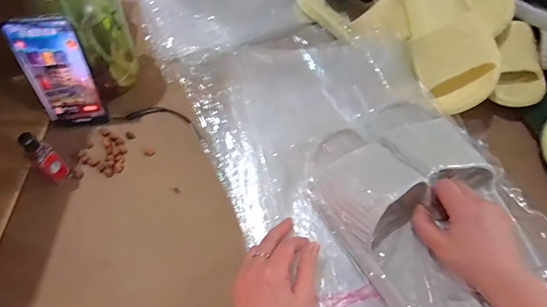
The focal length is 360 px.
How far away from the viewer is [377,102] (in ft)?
1.794

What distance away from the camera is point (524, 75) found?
559 mm

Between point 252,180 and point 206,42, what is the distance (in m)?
0.266

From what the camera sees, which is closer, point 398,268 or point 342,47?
point 398,268

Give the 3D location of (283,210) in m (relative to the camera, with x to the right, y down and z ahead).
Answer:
(0.012, 0.073, 0.454)

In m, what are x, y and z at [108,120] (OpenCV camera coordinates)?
(-0.237, -0.047, 0.508)

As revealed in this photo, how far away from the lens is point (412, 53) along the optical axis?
556 mm

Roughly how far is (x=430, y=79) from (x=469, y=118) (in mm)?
93

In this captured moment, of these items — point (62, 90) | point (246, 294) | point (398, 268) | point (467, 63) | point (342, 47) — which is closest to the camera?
point (246, 294)

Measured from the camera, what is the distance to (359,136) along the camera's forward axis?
19.87 inches

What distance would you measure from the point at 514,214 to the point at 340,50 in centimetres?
33.1

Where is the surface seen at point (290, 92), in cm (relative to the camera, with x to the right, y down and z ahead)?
(2.4, -9.0, 54.2)

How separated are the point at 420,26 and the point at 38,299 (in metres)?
0.633

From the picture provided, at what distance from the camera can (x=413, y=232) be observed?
1.425 ft

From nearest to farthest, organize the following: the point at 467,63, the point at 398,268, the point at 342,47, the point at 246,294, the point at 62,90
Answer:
1. the point at 246,294
2. the point at 398,268
3. the point at 62,90
4. the point at 467,63
5. the point at 342,47

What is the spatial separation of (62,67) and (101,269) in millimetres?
255

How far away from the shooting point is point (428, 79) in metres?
0.557

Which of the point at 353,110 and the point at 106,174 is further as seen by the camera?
the point at 353,110

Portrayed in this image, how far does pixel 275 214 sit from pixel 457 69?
1.090 feet

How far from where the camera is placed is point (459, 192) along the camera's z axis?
1.353 ft

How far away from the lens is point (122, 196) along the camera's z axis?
0.472m

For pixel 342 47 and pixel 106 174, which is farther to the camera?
pixel 342 47

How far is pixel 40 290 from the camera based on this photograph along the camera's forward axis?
1.309 feet
